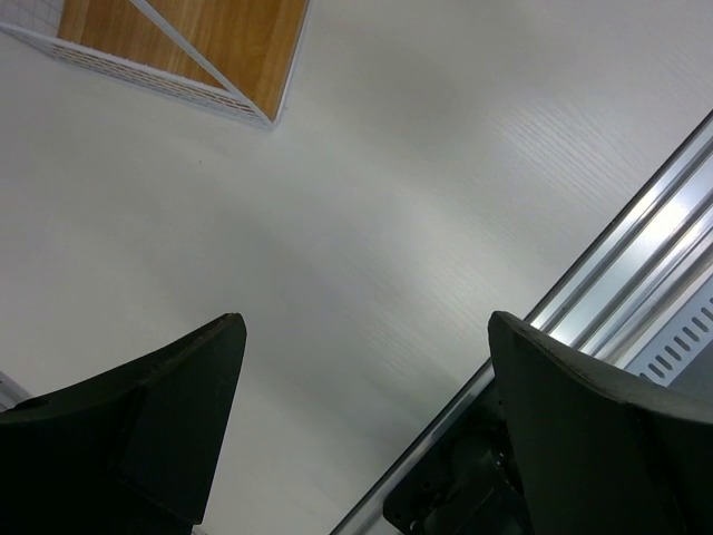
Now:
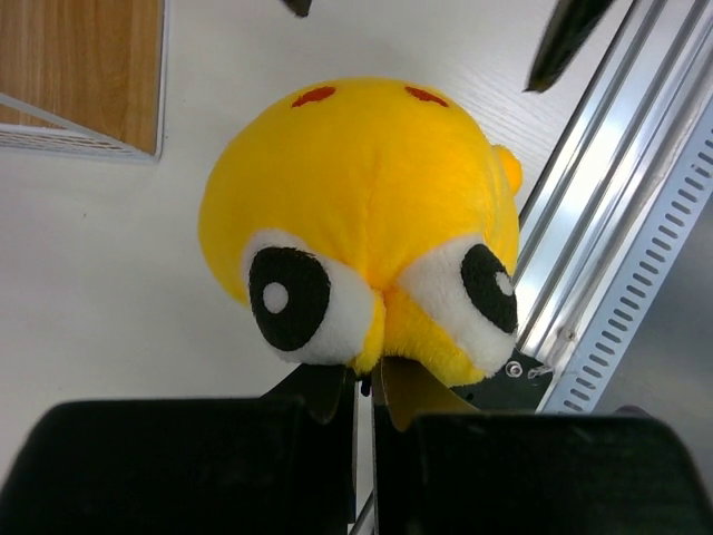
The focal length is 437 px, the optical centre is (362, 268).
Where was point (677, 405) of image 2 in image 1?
hidden
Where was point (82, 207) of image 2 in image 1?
[200, 155]
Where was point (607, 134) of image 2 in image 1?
[690, 191]
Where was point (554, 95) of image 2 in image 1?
[647, 145]
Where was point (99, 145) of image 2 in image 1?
[230, 103]
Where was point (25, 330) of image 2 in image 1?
[127, 250]
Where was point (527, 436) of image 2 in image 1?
on the gripper
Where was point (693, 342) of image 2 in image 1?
out of view
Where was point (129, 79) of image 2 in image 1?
[268, 51]
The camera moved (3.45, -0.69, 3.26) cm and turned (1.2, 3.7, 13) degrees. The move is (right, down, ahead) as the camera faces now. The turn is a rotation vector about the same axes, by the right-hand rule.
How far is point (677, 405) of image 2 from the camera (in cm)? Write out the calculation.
In image 1: hidden, so can't triangulate
Depth by eye ≈ 36.7 cm
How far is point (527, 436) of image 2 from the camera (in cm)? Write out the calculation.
In image 1: it moves with the camera, so can't triangulate
Depth by eye ≈ 3.2 cm
